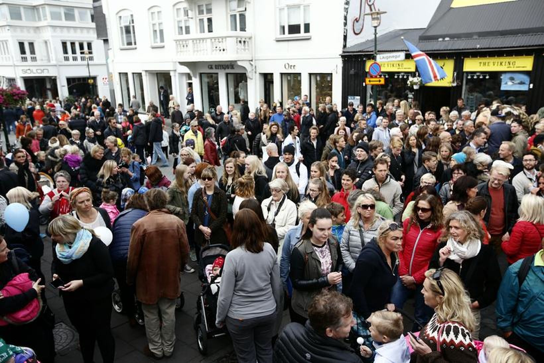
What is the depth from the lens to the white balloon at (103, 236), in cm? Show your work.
Edges: (93, 228), (109, 245)
Real span across the line of sight: about 25.7 cm
Span in the image = sqrt((109 - 93)^2 + (245 - 228)^2) = 23 px
Focal length: about 400 px
Depth = focal length * real span / span in the image = 400 * 25.7 / 23 = 447.0 cm
